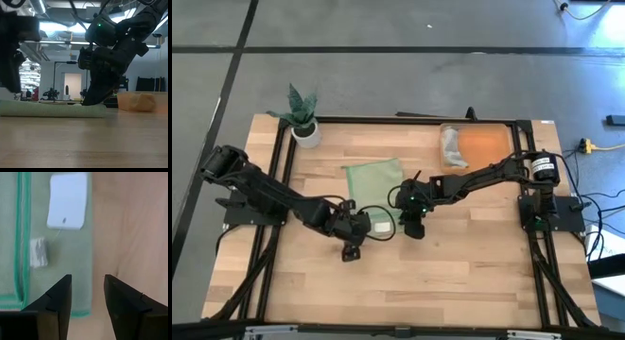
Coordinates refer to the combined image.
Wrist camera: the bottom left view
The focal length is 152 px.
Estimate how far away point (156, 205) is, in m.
0.163
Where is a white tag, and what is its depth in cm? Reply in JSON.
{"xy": [67, 200], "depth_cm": 14.4}
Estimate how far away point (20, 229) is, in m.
0.158
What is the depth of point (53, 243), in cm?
15.7
